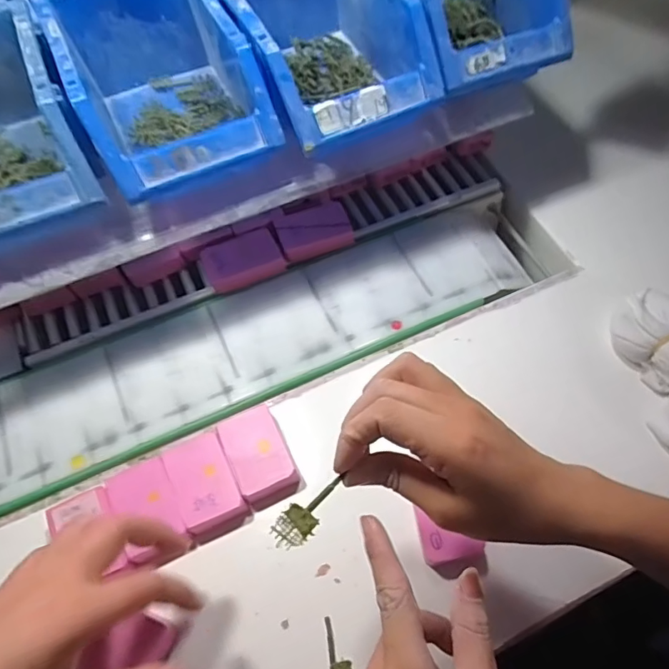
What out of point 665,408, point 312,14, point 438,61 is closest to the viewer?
point 665,408

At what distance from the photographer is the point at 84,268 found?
0.42 metres

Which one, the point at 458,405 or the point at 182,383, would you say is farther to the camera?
the point at 182,383

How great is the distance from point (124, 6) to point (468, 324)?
0.38 meters

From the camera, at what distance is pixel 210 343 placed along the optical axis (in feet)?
1.60

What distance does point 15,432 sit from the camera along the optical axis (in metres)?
0.46

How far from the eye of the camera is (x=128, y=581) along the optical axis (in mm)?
270

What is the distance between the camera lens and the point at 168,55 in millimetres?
521

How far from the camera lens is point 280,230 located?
21.24 inches

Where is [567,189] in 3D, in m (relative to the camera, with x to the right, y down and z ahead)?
(0.263, -0.156, 0.570)

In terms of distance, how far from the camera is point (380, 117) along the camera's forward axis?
1.397ft

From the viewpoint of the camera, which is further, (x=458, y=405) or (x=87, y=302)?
(x=87, y=302)

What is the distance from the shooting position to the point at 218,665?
1.112 ft

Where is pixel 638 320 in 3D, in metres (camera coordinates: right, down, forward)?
(0.267, -0.010, 0.419)

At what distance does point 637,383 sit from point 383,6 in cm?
36.8

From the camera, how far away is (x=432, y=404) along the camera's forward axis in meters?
0.26

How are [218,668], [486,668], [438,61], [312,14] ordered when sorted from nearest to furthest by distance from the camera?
[486,668] → [218,668] → [438,61] → [312,14]

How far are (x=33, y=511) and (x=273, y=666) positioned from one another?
23.4cm

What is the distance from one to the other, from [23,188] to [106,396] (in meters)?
0.17

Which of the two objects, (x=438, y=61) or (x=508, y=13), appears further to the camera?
(x=508, y=13)

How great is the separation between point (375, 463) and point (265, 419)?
0.18 meters

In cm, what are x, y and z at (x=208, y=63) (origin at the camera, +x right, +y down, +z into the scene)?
(-10.5, -23.4, 53.0)

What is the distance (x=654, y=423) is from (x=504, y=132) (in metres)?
0.37
